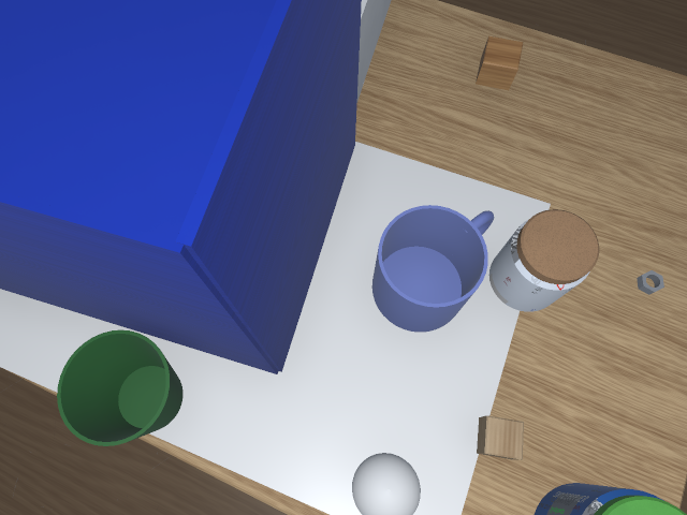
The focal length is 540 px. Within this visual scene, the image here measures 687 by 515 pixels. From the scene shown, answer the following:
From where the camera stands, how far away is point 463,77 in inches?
24.90

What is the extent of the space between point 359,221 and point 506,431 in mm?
243

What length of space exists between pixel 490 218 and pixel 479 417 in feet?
0.593

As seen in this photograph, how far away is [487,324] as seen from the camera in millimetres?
534

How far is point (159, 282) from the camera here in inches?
10.53

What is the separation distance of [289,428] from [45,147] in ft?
1.163

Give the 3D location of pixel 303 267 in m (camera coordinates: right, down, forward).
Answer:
(-0.035, 0.009, 0.475)

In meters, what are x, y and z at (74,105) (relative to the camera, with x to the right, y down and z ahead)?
(-0.114, -0.064, 0.225)

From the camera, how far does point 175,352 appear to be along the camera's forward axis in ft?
1.713

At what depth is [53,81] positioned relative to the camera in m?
0.229

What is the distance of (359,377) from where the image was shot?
515mm

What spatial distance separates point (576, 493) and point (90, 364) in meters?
0.407

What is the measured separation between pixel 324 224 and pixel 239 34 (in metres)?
0.305

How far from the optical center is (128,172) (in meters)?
0.214

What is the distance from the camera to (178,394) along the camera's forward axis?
478mm

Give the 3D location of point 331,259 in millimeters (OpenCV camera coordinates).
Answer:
(-13, 2, 556)

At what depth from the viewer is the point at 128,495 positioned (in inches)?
43.18

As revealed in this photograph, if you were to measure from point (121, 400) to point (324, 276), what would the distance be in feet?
0.746
